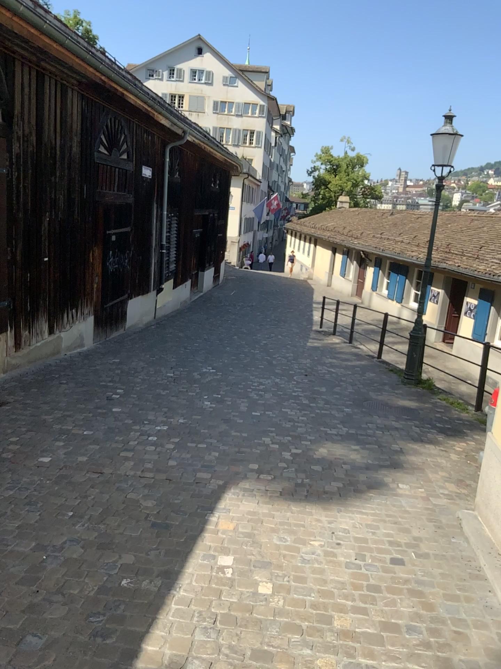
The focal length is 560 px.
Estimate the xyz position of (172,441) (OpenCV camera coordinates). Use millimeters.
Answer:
(-709, 973, 4988)

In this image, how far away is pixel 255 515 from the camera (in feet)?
11.8

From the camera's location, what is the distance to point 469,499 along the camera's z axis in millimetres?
4250

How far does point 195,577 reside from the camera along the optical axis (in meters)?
2.83

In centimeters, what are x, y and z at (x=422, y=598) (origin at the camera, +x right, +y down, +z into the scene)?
(85, 131, 276)

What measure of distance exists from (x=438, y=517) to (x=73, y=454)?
2806mm

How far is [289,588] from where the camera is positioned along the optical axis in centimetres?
278

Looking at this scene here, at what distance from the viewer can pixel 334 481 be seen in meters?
4.35

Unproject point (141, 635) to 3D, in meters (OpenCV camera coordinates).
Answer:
(-0.47, 1.28, 2.37)

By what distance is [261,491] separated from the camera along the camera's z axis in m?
4.02

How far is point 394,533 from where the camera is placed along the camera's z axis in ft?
11.4

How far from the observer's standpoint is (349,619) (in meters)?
2.55

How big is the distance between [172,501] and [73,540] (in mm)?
773

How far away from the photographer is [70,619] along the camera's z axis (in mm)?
2439

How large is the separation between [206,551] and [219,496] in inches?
31.0
